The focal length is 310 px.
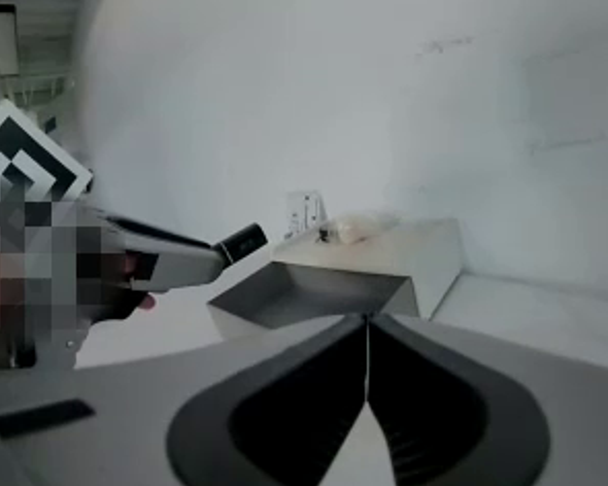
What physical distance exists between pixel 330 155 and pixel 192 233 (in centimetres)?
72.1

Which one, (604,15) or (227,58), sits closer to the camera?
(604,15)

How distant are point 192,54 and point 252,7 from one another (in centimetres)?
29.4

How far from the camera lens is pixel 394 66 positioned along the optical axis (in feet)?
1.196

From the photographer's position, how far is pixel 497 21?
0.247 meters

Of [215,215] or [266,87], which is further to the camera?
[215,215]

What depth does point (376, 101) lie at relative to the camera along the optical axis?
0.408m

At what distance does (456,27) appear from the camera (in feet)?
0.930

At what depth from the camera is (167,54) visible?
33.16 inches

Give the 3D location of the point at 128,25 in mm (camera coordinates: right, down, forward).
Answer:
(-798, -861, 1067)

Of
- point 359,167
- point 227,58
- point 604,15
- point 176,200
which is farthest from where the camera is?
point 176,200

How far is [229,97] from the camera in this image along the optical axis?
26.31 inches

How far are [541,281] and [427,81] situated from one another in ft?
0.991

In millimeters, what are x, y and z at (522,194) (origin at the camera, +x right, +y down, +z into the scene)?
(260, -47, 315)

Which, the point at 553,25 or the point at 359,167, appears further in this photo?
the point at 359,167

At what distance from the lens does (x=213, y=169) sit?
828 millimetres

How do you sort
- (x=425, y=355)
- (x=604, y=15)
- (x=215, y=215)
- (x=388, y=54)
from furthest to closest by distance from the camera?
(x=215, y=215), (x=388, y=54), (x=604, y=15), (x=425, y=355)

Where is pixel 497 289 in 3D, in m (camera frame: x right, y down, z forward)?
(0.237, 0.069, 0.352)

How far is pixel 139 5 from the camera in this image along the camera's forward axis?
0.940 meters

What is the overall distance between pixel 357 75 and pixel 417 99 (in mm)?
108

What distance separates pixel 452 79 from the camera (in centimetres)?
31.6

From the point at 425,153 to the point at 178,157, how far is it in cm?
84.5

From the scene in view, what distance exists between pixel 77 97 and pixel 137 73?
2.200 m
